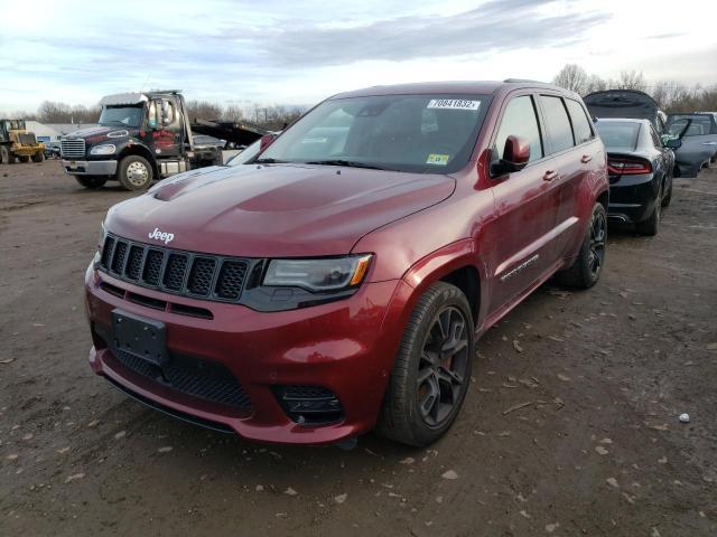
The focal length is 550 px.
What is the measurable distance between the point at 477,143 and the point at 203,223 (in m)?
1.64

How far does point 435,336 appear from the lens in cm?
268

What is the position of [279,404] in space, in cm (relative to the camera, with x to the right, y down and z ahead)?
(-32, 55, 224)

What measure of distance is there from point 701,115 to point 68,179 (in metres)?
20.6

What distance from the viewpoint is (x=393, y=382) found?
2391 millimetres

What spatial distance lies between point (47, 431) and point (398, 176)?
7.59 feet

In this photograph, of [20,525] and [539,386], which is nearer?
[20,525]

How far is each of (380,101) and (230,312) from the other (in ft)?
7.16

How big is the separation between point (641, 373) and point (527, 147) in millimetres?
1645

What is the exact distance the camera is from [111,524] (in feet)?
7.43

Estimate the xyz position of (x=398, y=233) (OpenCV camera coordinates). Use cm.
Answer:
(17, -15, 240)

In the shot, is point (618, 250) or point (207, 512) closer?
point (207, 512)

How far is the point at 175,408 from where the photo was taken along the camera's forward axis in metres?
2.39

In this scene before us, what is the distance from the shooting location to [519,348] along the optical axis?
3910 millimetres

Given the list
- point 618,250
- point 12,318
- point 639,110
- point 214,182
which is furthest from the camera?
point 639,110

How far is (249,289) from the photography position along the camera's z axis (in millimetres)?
2203

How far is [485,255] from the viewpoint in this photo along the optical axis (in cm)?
298

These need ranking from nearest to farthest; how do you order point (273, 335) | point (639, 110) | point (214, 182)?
point (273, 335) → point (214, 182) → point (639, 110)

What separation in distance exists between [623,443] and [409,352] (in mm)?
1265

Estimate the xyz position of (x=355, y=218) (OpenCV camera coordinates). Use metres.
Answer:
(-0.01, -0.21, 2.38)

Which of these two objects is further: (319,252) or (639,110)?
(639,110)

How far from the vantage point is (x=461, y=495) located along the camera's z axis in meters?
2.41

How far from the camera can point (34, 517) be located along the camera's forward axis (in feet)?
7.57
